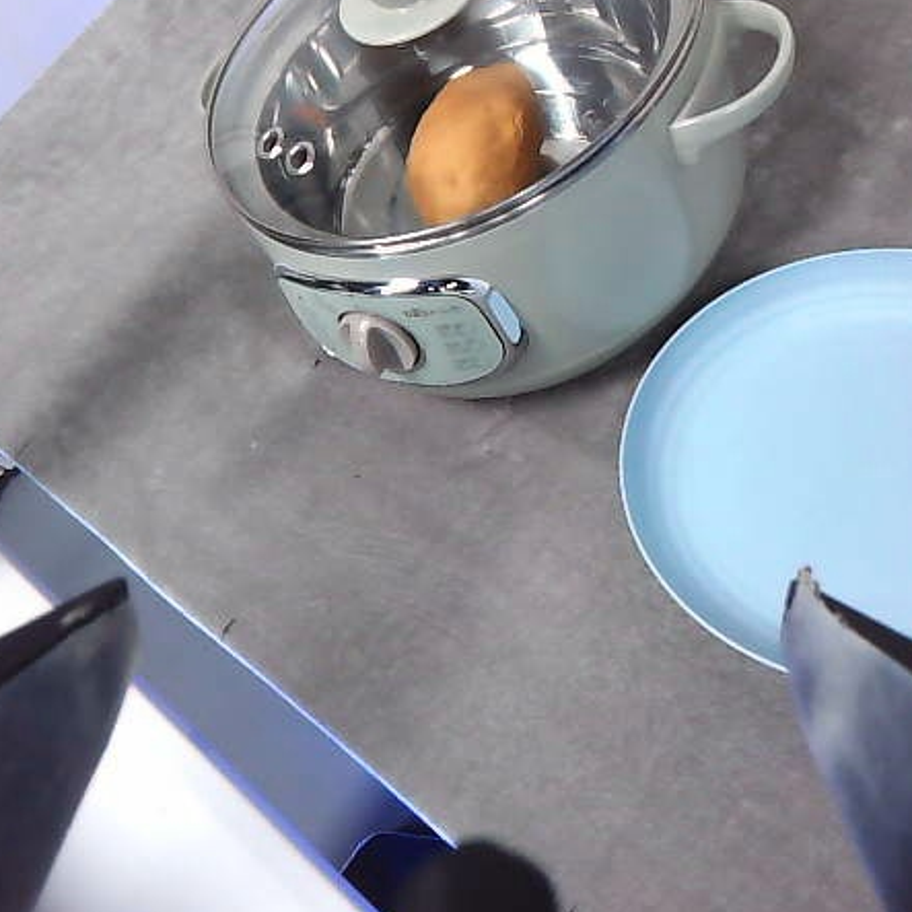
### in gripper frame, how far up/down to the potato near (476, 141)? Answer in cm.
up: 4

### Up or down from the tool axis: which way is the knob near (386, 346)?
down

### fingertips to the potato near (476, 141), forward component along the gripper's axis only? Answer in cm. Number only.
34

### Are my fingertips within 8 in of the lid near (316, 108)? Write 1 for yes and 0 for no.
0

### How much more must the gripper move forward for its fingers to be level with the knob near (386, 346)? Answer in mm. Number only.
284

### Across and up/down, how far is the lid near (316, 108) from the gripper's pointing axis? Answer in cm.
left: 8, up: 5

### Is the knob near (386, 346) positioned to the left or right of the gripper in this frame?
left

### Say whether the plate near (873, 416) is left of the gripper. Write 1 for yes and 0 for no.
0

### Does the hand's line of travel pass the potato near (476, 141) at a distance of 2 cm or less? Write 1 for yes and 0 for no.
0

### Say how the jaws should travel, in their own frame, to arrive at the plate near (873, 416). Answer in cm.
right: 18, down: 7, forward: 26

